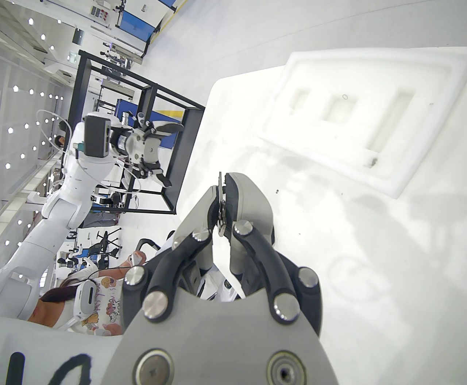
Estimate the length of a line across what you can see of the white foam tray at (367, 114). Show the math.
Actual span ≈ 20.0 cm
Edge pixels: (333, 169), (387, 49)
Apparent span = √((387 - 333)² + (169 - 49)²) = 132 px
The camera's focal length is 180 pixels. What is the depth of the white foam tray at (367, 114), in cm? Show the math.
Distance = focal length · actual span / apparent span = 180 · 20.0 / 132 = 27.3 cm
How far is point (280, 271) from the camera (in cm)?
6.7
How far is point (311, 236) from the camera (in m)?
0.33
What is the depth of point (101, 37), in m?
3.78
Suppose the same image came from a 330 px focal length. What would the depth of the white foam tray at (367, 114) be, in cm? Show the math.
Distance = focal length · actual span / apparent span = 330 · 20.0 / 132 = 50.0 cm
